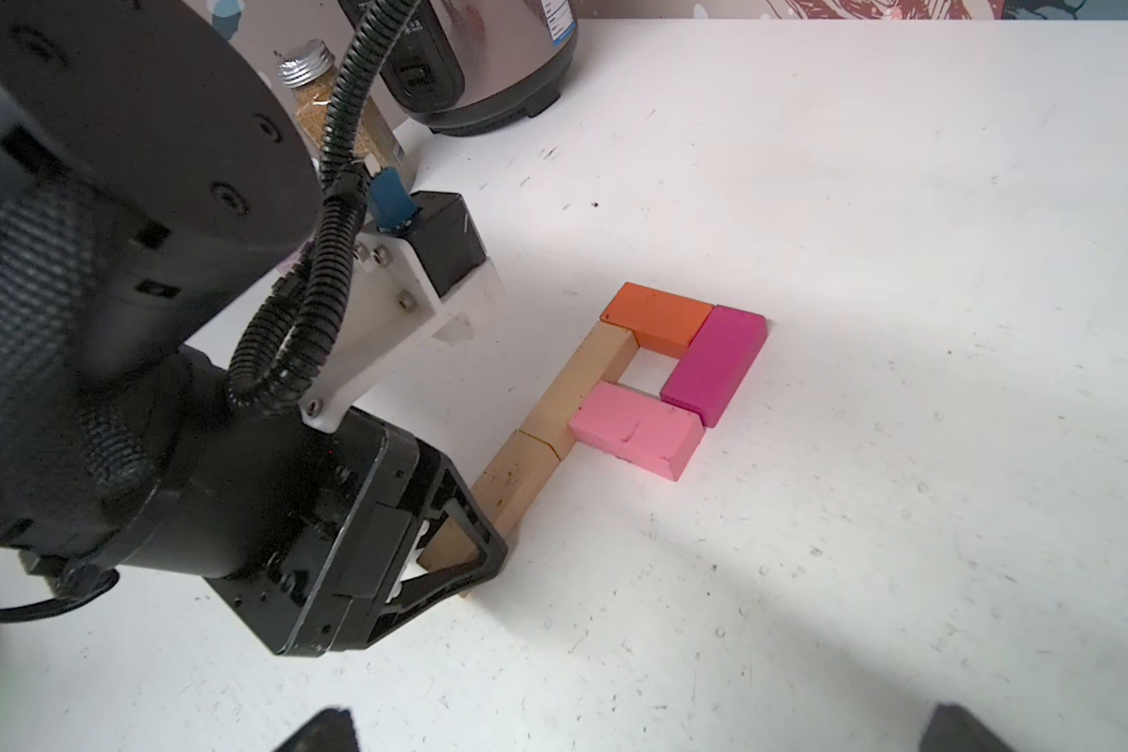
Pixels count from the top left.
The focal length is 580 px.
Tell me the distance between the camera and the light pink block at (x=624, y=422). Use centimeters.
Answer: 28
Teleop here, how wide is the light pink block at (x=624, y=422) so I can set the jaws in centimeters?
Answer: 3
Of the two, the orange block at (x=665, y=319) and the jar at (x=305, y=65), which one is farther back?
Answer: jar
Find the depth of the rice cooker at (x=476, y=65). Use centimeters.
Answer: 47
